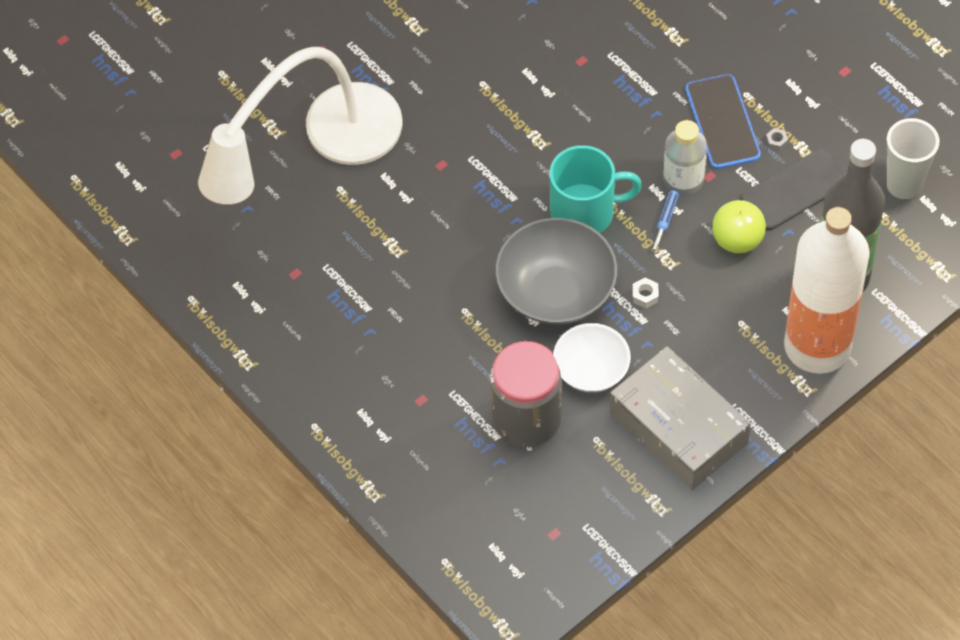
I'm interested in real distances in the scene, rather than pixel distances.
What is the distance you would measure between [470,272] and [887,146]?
57.8 cm

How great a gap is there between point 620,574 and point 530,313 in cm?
38.6

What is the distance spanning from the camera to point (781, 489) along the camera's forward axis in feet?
14.462

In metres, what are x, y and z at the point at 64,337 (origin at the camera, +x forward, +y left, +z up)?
(4.576, 0.677, -0.029)

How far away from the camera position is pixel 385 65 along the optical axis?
391.7 centimetres

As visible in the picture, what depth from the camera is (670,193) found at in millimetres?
3783

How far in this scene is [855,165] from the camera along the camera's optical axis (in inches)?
137.03

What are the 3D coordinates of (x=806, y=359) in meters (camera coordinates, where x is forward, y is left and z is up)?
(3.633, -0.423, -0.051)

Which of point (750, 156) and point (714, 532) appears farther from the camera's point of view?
point (714, 532)

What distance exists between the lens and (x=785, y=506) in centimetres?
439.3

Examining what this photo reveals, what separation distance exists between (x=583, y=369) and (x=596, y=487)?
171 millimetres

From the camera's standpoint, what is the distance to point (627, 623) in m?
4.300

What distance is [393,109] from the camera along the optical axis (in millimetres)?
3857

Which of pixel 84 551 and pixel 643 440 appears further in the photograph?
pixel 84 551

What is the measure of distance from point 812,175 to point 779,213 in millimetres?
77

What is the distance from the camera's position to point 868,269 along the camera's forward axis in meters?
3.670

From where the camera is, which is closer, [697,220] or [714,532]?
[697,220]

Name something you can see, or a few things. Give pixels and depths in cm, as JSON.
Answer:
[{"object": "screwdriver", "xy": [666, 215], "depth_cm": 376.6}, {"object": "box", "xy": [679, 418], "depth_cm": 356.4}]
